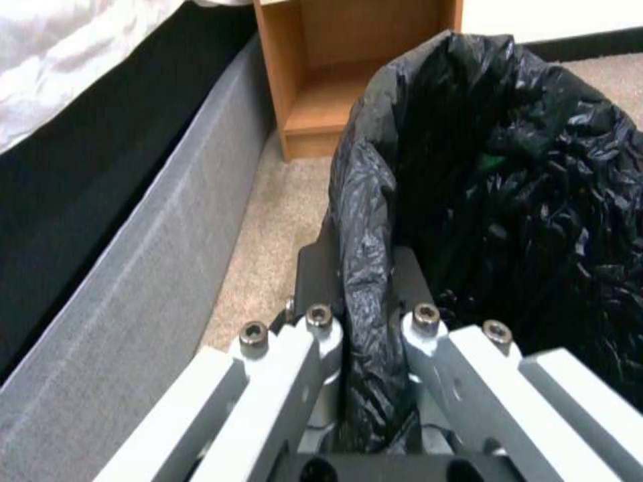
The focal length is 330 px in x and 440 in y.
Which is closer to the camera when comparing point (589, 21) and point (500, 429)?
point (500, 429)

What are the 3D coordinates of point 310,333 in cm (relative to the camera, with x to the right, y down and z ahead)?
(-0.3, 1.9, 8.9)

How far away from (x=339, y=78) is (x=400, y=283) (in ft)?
2.869

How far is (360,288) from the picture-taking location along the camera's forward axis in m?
0.099

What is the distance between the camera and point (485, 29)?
0.896 meters

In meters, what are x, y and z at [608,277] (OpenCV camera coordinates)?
(0.164, 0.017, 0.185)

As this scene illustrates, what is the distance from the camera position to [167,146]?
53.8 centimetres

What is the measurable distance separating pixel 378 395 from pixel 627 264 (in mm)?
180

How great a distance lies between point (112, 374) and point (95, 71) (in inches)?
10.05

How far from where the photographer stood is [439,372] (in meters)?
0.087

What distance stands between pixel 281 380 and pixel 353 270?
3.7cm

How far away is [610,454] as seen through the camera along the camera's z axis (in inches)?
2.44

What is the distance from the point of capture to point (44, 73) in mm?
299

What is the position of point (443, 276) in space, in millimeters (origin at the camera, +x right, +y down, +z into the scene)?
(79, 18, 212)

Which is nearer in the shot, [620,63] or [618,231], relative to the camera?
[618,231]

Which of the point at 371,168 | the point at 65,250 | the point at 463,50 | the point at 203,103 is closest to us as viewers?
the point at 371,168

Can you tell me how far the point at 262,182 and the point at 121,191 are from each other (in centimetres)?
37.8

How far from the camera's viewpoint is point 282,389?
0.073 m

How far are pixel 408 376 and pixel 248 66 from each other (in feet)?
2.616

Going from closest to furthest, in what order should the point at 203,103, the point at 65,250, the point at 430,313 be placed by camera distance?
the point at 430,313, the point at 65,250, the point at 203,103

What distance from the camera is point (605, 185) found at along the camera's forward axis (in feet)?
0.584

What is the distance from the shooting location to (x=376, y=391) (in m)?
0.090

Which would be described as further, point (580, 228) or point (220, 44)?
point (220, 44)
